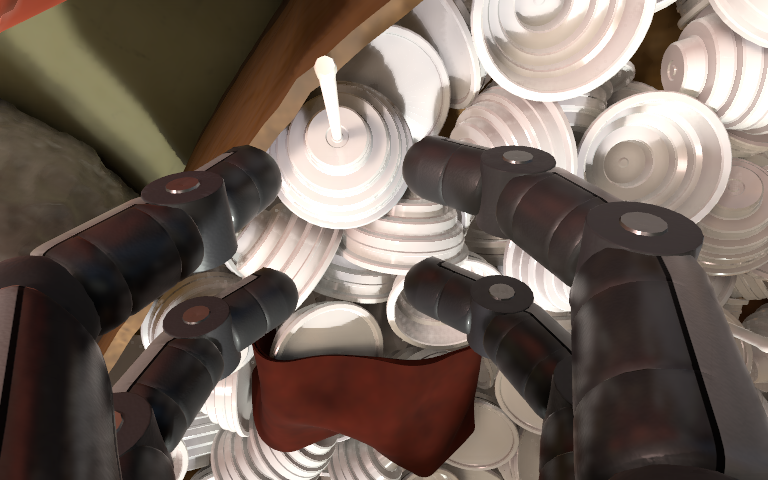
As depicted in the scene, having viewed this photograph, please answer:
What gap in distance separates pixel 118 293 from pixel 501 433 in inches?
14.23

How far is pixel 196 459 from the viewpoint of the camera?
41.7cm

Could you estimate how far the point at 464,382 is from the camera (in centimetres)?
32.4

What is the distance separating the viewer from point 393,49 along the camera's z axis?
0.248 metres

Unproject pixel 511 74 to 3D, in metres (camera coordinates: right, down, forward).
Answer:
(0.059, -0.076, 0.228)

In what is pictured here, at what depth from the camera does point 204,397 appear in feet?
0.371

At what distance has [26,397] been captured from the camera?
0.174ft

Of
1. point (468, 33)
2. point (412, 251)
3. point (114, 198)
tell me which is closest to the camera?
point (468, 33)

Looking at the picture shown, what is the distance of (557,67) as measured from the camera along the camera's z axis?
0.764 feet

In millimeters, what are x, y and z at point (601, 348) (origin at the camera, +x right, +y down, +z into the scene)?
(27, 13, 61)

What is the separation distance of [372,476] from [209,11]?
1.776ft

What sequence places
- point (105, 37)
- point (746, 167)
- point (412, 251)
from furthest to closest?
point (105, 37), point (746, 167), point (412, 251)

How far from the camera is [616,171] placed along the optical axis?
0.953 ft

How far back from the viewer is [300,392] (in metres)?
0.279

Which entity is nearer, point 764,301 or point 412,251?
point 412,251

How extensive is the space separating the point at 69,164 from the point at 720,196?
67.7cm

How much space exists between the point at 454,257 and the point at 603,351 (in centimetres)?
20.3

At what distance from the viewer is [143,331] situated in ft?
0.945

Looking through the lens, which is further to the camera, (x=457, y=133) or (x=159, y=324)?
(x=159, y=324)

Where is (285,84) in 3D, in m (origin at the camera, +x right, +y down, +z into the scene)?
(-0.044, -0.070, 0.224)

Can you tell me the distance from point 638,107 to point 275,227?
0.655ft

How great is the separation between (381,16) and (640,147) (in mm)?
187

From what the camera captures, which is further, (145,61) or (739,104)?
(145,61)
